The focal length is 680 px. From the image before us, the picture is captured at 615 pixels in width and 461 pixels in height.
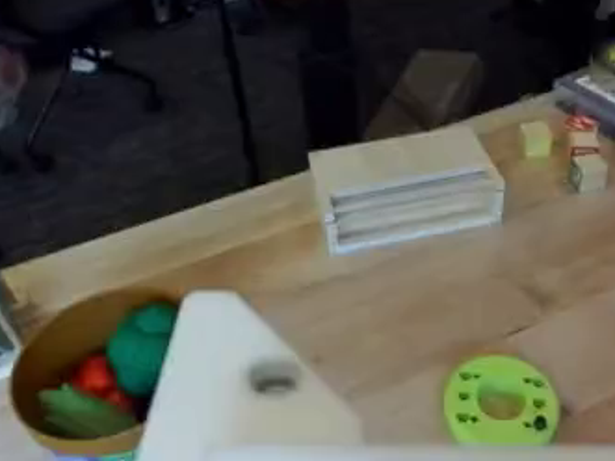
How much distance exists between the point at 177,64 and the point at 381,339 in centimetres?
261.2

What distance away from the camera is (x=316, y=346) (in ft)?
1.988

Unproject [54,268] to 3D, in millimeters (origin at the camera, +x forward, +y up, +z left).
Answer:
(728, -39, 260)

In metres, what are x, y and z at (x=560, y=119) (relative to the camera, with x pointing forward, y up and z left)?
(0.825, 0.139, -0.318)

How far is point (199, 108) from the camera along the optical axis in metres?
2.701

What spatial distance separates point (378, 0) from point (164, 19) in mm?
1039

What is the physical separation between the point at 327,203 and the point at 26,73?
272.6 centimetres

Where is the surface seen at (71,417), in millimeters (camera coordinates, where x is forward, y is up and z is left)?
(489, -129, 162)

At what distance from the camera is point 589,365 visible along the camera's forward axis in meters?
0.556

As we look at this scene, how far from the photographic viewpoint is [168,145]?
2.525 m

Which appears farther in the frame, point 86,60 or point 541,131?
point 86,60

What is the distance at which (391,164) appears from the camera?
0.707 metres

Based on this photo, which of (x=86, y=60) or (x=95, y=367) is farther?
(x=86, y=60)

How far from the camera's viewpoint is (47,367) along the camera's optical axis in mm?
532

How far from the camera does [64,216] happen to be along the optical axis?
7.455 feet

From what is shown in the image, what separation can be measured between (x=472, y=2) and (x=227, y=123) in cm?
139.9

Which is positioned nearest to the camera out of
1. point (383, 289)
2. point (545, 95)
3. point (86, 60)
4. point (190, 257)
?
point (383, 289)

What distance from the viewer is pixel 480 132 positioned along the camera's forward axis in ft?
2.697

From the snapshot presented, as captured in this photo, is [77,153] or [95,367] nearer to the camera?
[95,367]

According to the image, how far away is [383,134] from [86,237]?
0.998 meters

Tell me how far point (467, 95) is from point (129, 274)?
6.263 ft

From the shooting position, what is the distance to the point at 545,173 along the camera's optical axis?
749mm

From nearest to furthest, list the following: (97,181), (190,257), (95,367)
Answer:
(95,367) → (190,257) → (97,181)
